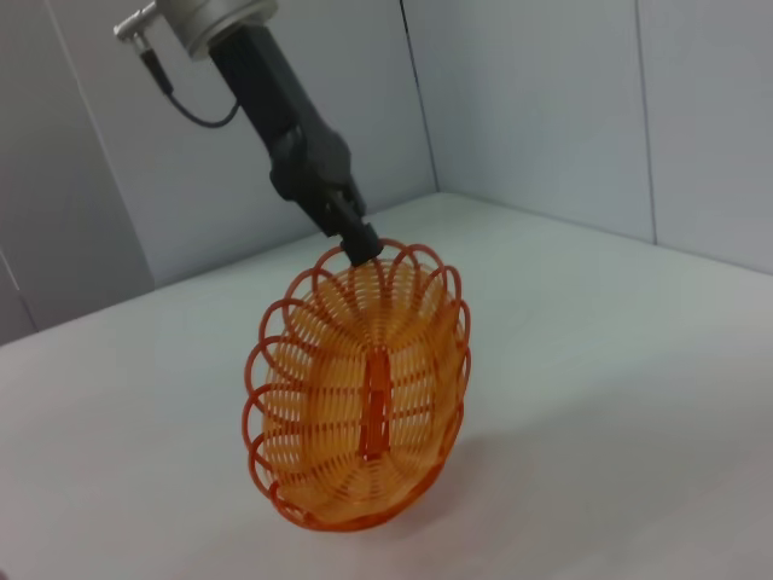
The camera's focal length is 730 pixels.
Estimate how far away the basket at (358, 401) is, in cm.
40.1
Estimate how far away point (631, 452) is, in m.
0.42
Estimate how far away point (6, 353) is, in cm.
79.0
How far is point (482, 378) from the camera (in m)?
0.53
